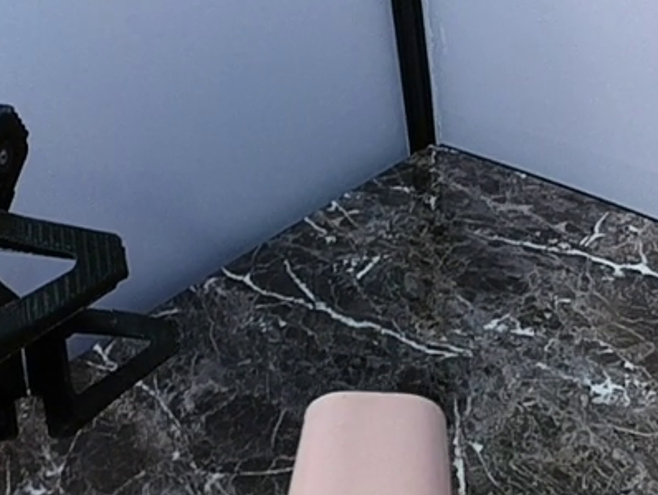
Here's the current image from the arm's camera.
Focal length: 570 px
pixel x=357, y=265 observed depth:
580 millimetres
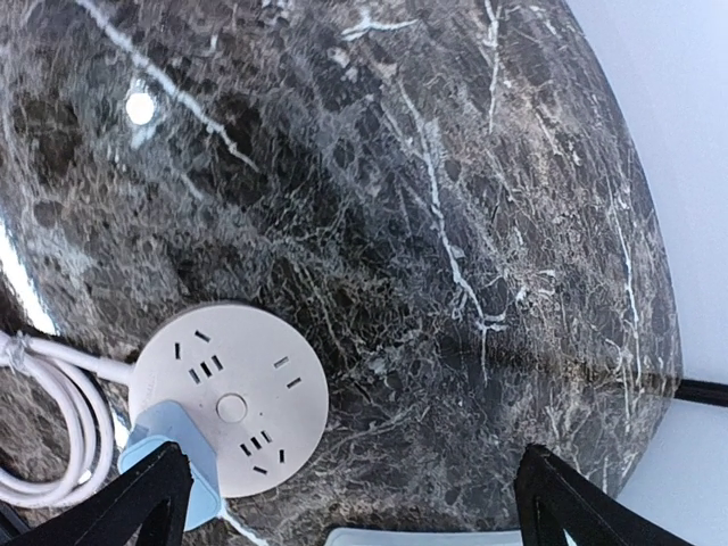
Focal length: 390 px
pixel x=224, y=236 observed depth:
202 millimetres
